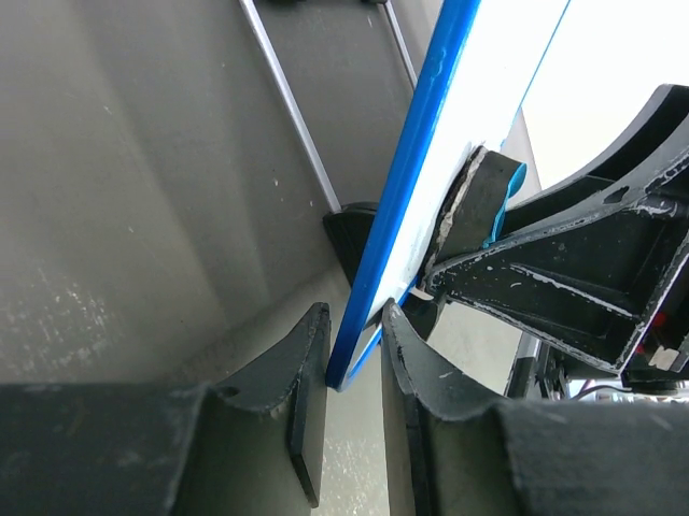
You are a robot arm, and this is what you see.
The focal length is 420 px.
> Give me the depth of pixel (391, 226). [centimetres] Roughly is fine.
~10cm
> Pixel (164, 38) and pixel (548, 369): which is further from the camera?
pixel (548, 369)
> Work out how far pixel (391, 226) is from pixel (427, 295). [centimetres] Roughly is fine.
~10cm
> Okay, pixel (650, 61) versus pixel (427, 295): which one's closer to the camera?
pixel (427, 295)
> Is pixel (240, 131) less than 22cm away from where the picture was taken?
yes
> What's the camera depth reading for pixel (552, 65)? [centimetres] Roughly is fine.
~67cm
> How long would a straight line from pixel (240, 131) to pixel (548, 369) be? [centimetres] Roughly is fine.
~46cm
